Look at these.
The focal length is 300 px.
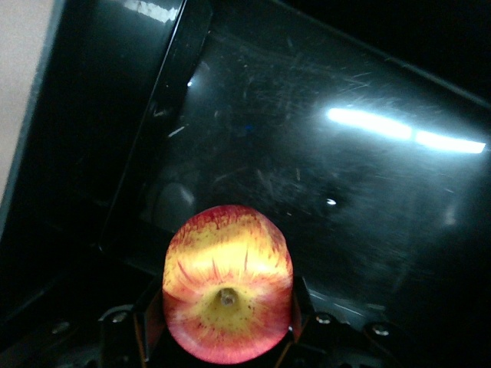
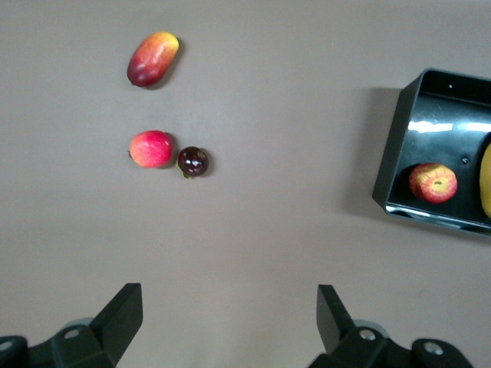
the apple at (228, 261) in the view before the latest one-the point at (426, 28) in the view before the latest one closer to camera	the apple at (228, 261) in the view before the latest one
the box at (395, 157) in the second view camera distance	497 mm
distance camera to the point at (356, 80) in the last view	571 mm
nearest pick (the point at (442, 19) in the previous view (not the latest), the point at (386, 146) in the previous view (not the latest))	the point at (442, 19) in the previous view (not the latest)
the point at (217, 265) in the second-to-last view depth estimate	127 mm
